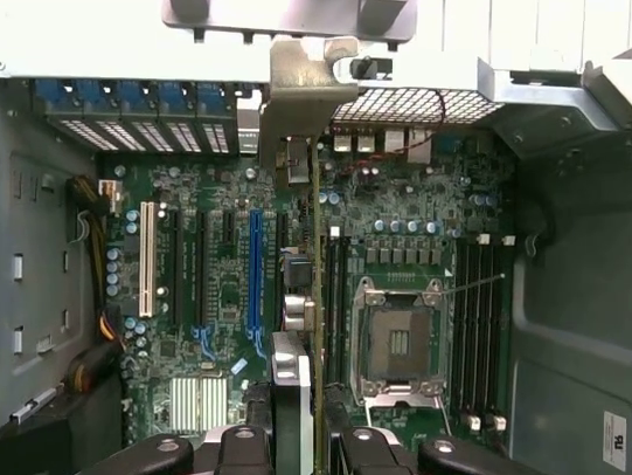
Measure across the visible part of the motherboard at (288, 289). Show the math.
Physical span ≈ 31.4 cm
Edges: (108, 289), (508, 289)
Span in pixels = 508 - 108 = 400 px
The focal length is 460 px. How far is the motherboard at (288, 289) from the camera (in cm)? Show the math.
Distance = focal length * physical span / span in pixels = 460 * 31.4 / 400 = 36.1 cm
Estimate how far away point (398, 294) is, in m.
0.358
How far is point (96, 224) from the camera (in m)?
0.328
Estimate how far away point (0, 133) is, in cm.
21.5
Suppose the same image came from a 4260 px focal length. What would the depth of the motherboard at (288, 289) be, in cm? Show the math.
Distance = focal length * physical span / span in pixels = 4260 * 31.4 / 400 = 334.4 cm
